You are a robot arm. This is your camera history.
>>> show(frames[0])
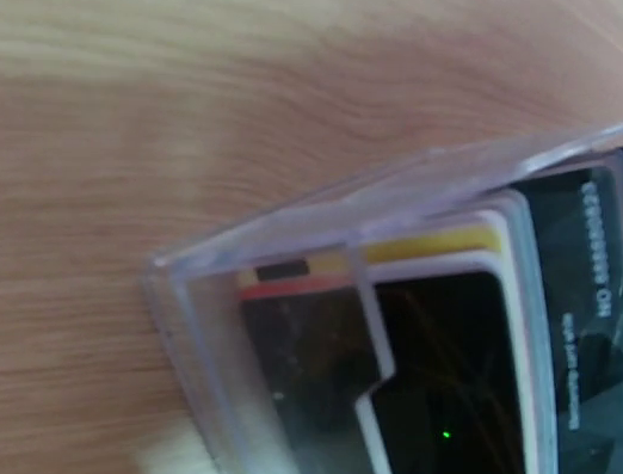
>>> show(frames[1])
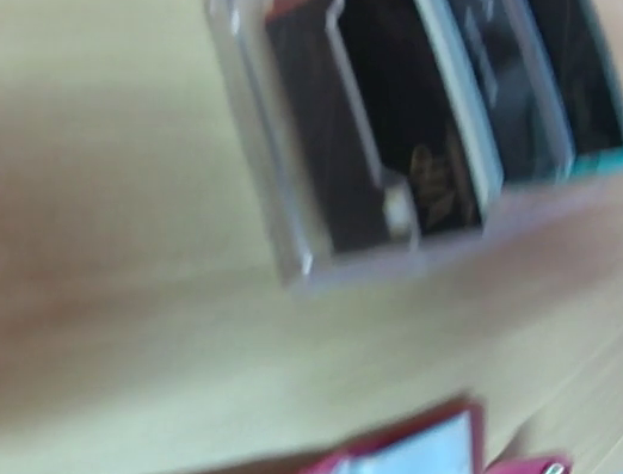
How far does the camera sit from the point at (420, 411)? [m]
Around 0.194 meters
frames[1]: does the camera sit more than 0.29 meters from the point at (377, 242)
Nope
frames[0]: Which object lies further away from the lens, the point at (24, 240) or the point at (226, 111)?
The point at (226, 111)
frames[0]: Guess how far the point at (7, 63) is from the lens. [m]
Around 0.081 meters
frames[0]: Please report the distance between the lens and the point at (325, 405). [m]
Around 0.096 meters
